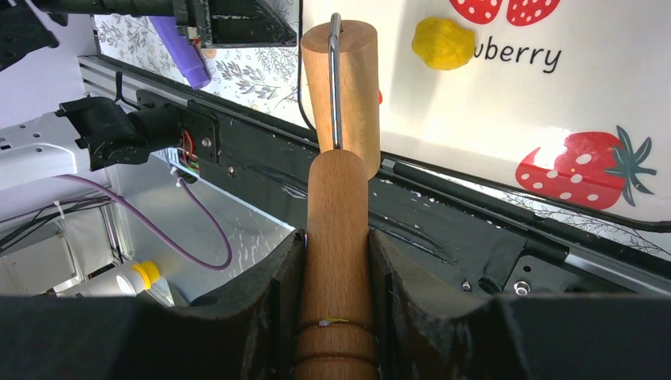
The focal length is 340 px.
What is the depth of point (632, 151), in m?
0.239
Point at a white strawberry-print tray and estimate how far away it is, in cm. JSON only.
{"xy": [544, 119], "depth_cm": 26.2}
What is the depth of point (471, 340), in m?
0.046
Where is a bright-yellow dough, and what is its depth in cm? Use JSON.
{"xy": [443, 43], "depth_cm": 25.7}
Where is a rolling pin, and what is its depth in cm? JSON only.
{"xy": [336, 344], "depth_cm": 10.6}
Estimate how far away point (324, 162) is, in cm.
15.8
